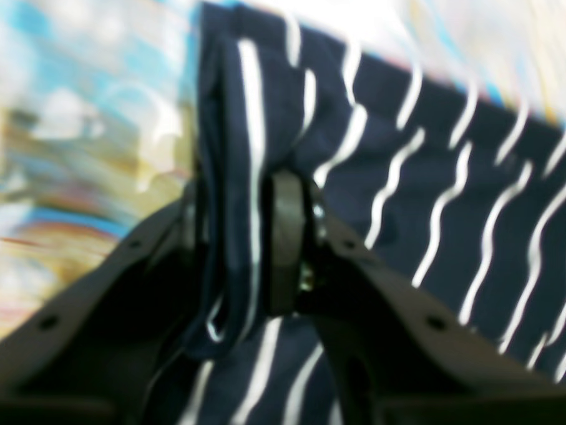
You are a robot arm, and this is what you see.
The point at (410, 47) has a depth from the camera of 13.7 centimetres.
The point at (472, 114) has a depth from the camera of 14.9 centimetres.
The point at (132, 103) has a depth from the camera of 11.3 centimetres.
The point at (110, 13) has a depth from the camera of 10.3 centimetres.
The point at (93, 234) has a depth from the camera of 12.2 centimetres.
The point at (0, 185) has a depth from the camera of 10.8 centimetres.
